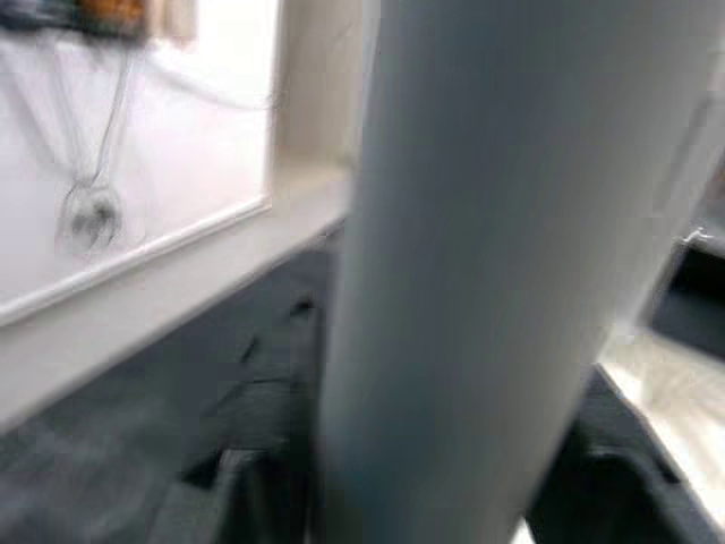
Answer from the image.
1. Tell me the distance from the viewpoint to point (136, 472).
About 30.4 cm.
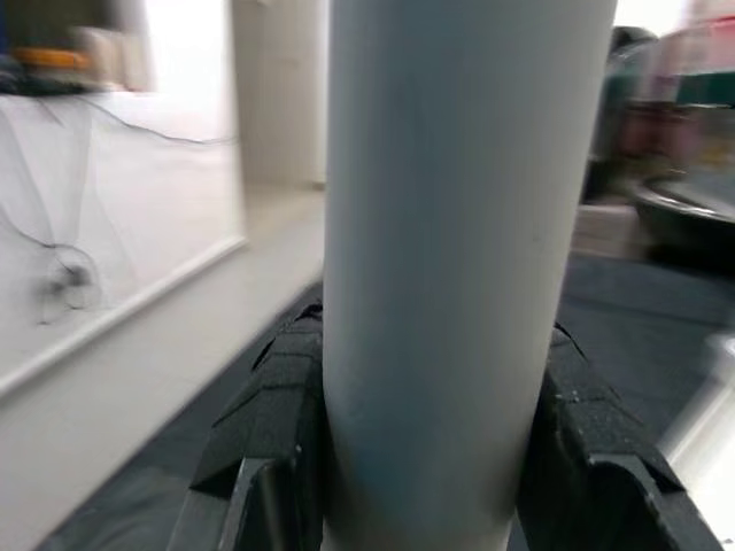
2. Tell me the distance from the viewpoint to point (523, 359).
About 6.1 cm.
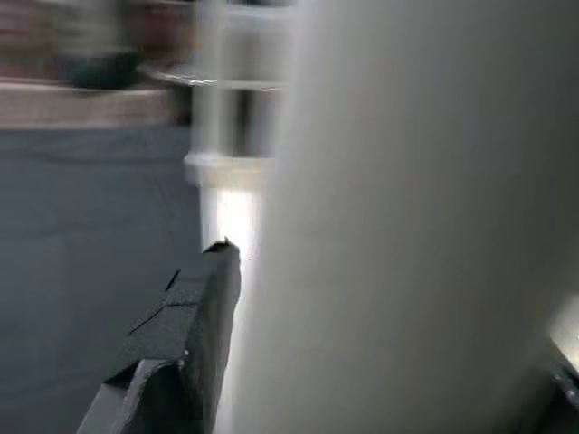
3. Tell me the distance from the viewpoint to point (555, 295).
About 5.6 cm.
